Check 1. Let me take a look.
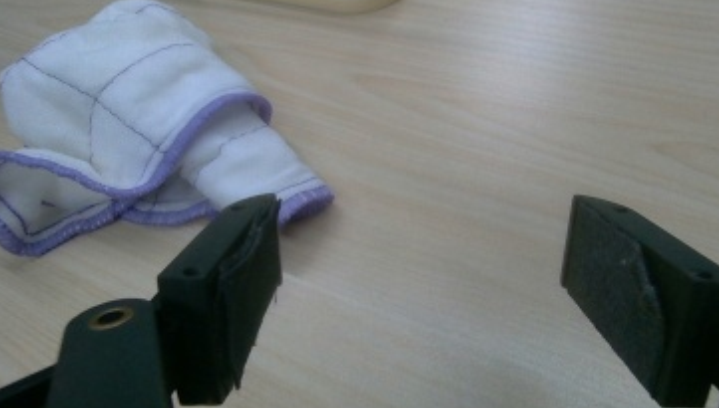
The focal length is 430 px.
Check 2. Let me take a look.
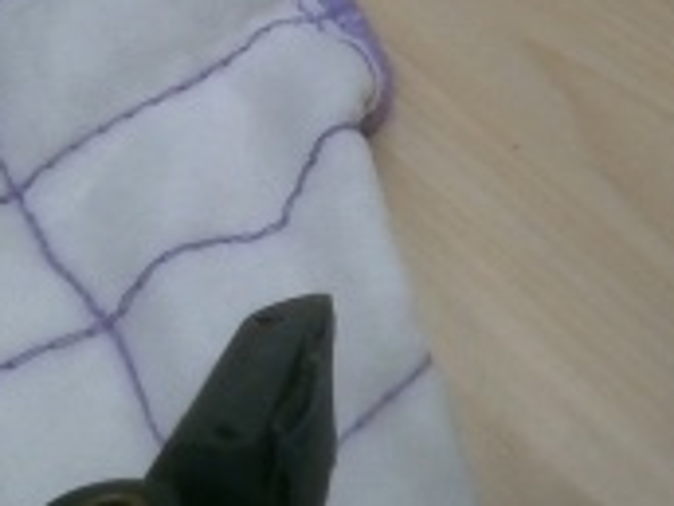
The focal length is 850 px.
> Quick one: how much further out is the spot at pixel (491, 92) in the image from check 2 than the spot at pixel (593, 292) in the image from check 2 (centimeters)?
2.6 centimeters
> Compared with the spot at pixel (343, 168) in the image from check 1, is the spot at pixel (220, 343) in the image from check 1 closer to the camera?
Yes
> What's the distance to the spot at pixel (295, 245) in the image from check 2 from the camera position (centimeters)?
16.5 centimeters
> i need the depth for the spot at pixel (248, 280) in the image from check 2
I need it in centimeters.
16.2 centimeters
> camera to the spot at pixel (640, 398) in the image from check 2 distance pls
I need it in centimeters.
14.2 centimeters
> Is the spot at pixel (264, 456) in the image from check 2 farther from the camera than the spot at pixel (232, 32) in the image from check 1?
No
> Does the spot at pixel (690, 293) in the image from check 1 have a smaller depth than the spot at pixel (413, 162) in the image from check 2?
Yes
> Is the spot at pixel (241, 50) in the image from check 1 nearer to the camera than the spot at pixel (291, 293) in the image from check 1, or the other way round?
The spot at pixel (291, 293) in the image from check 1
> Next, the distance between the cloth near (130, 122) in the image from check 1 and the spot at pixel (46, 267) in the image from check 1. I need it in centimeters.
7.1 centimeters
